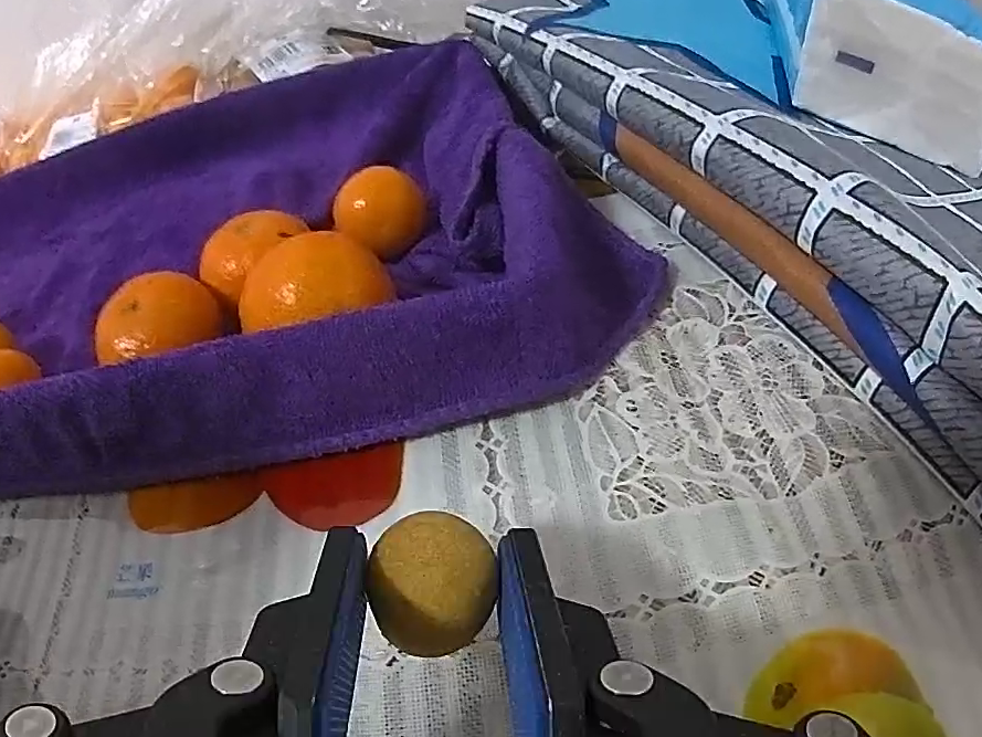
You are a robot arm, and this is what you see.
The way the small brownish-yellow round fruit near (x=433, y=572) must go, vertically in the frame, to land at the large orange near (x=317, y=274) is up.
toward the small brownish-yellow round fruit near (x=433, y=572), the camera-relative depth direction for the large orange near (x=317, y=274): closer
